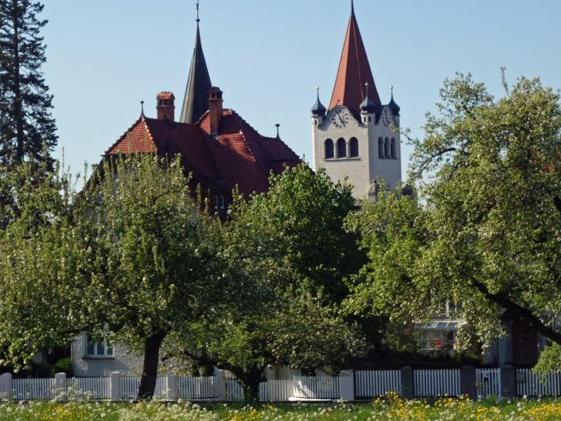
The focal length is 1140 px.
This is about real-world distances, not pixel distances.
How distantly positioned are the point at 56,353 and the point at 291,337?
2513 centimetres

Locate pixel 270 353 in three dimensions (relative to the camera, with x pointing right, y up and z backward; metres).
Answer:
(-0.34, -4.70, -37.77)

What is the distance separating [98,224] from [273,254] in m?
4.79

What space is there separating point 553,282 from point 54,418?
40.3 feet

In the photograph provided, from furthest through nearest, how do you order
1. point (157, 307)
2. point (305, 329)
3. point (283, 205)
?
point (283, 205) > point (305, 329) > point (157, 307)

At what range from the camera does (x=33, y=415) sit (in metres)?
18.8

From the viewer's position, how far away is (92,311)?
94.2ft

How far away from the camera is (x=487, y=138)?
84.5ft

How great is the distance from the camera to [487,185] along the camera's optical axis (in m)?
25.4

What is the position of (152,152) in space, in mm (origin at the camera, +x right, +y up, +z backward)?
(-6937, 3149, -62156)

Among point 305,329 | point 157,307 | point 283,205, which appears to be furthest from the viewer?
point 283,205

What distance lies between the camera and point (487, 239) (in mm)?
25626

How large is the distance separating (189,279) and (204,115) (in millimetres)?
51096

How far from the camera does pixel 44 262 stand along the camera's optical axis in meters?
29.3

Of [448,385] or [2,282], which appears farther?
[448,385]

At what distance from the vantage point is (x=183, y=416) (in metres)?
17.5

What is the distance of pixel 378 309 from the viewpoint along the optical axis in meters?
28.5

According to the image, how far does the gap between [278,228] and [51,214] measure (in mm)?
15679

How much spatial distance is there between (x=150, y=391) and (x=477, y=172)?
10.5 m

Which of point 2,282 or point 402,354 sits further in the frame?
point 402,354

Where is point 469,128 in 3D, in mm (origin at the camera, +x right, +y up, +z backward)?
(4328, 1872, -26018)

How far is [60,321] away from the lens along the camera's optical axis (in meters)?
29.0
